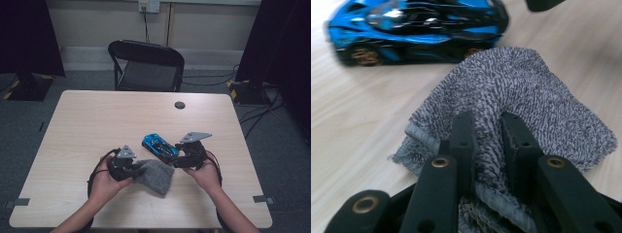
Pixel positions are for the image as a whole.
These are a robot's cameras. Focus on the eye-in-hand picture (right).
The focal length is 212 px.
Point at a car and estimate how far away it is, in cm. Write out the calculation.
Pixel: (415, 28)
Edge pixels: (328, 32), (502, 32)
Apparent span = 502 - 328 = 174 px
Actual span ≈ 14.0 cm
Depth = focal length * actual span / apparent span = 212 * 14.0 / 174 = 17.1 cm
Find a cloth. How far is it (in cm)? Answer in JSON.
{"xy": [521, 88], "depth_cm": 10.0}
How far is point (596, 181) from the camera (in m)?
0.156
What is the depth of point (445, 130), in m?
0.095
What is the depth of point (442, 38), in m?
0.169
